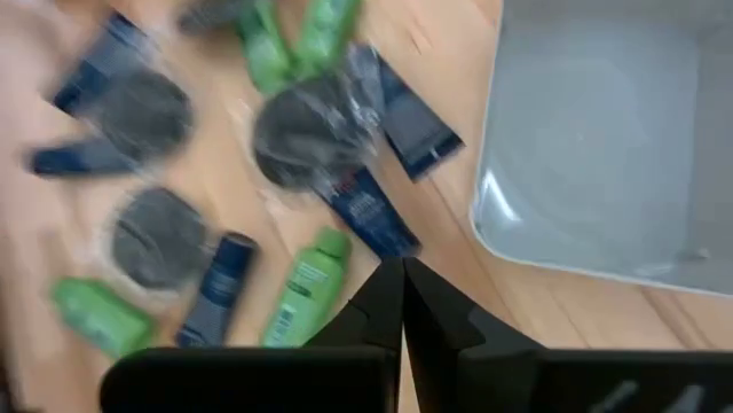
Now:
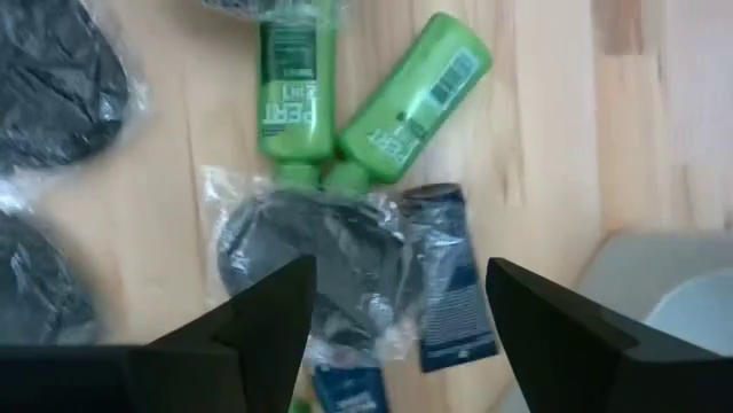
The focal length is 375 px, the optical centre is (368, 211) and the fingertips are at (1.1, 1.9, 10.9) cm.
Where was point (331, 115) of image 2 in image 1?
[284, 46]
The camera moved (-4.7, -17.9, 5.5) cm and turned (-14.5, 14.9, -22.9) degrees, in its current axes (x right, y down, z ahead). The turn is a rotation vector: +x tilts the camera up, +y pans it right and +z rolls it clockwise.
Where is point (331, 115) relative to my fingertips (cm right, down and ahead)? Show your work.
Match in image 1: (284, 46)
Lens distortion: small
Corrected for the turn = (284, 46) rotated by (14.5, -14.9, 22.9) degrees = (265, -153)
Shift in y = -153 - 115 = -268 px
Pixels from centre = -153 - 211 = -364 px
Depth = (focal length · move down - pixels from centre · move ahead) / shift = (375 · (-17.9) - (-364) · 5.5) / (-268) = (-6712.5 - (-2002)) / (-268) = -4710.5 / (-268) = 17.6 cm
Right of the camera = (x - centre x) · depth / focal length = (331 - 368) · 17.6 / 375 = -1.7 cm
Down from the camera = (y - centre y) · depth / focal length = (115 - 211) · 17.6 / 375 = -4.5 cm
Offset = (right, down, depth) - fingertips = (-1.7, -4.5, 17.6) - (1.1, 1.9, 10.9) = (-2.8, -6.4, 6.7) cm
Between the fingers? no
